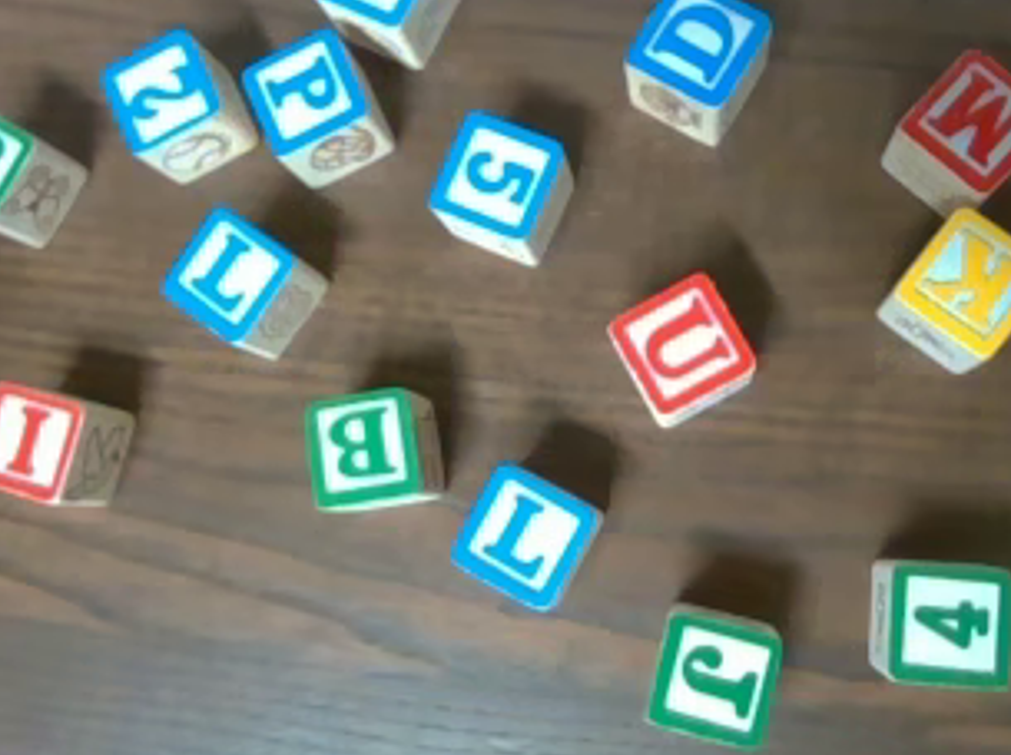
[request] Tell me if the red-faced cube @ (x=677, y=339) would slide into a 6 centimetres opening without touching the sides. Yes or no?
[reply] yes
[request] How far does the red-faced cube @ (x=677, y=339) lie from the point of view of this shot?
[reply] Depth: 28.8 centimetres.
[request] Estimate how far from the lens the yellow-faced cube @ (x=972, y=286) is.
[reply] It's 27.9 centimetres away.
